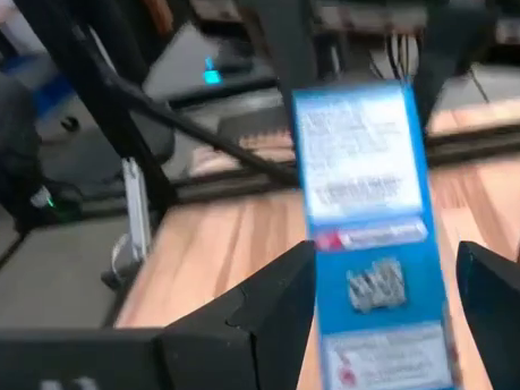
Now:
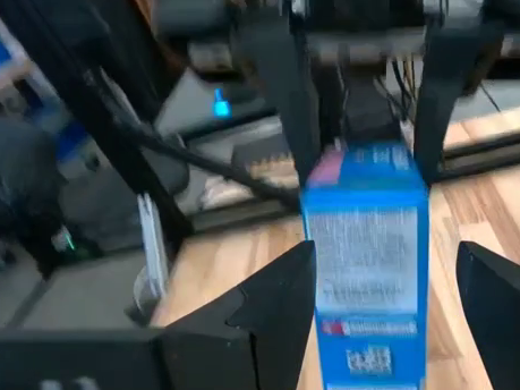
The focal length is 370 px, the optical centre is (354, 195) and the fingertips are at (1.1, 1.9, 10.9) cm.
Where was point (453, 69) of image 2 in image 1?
[450, 46]
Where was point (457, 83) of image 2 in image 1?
[452, 59]
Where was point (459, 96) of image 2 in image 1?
[451, 77]
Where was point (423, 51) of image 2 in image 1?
[421, 27]
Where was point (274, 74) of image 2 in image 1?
[278, 30]
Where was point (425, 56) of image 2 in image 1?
[424, 31]
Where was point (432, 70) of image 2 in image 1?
[430, 45]
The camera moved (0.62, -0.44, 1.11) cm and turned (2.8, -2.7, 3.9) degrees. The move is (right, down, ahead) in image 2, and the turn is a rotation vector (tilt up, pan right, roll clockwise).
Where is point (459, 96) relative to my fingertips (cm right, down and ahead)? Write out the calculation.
Match in image 1: (451, 77)
Lens distortion: small
Corrected for the turn = (451, 77) rotated by (-2.8, 2.7, -3.9) degrees = (461, 88)
Parallax in y = 88 - 96 = -8 px, too small to triangulate
Estimated depth ≈ 15.5 cm
Right of the camera = (x - centre x) · depth / focal length = (459 - 354) · 15.5 / 370 = 4.4 cm
Down from the camera = (y - centre y) · depth / focal length = (96 - 195) · 15.5 / 370 = -4.1 cm
From the fingertips = (right, down, depth) - fingertips = (4.4, -4.1, 15.5) - (1.1, 1.9, 10.9) = (3.3, -6.0, 4.6) cm
Would the fingertips close on that exact spot? no
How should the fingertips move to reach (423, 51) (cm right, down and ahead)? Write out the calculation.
Match in image 1: (421, 27)
Lens distortion: small
Corrected for the turn = (421, 27) rotated by (-2.8, 2.7, -3.9) degrees = (427, 42)
Parallax in y = 42 - 51 = -9 px, too small to triangulate
Estimated depth ≈ 17.2 cm
Right of the camera = (x - centre x) · depth / focal length = (423 - 354) · 17.2 / 370 = 3.2 cm
Down from the camera = (y - centre y) · depth / focal length = (51 - 195) · 17.2 / 370 = -6.7 cm
From the fingertips = (right, down, depth) - fingertips = (3.2, -6.7, 17.2) - (1.1, 1.9, 10.9) = (2.1, -8.6, 6.3) cm
Would the fingertips close on that exact spot? no
